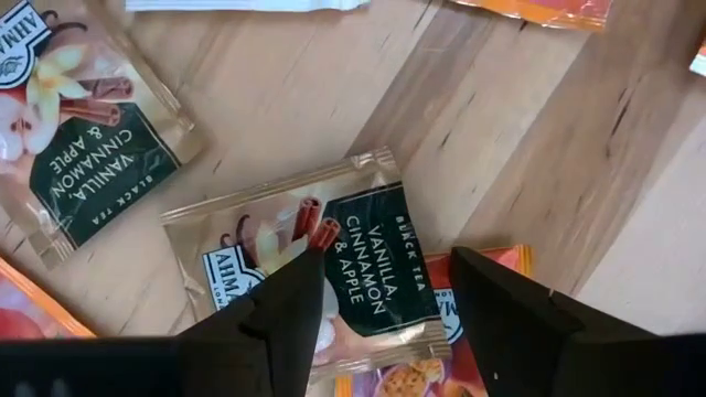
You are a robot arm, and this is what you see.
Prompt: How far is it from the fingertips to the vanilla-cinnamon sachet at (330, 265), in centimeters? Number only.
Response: 1.9

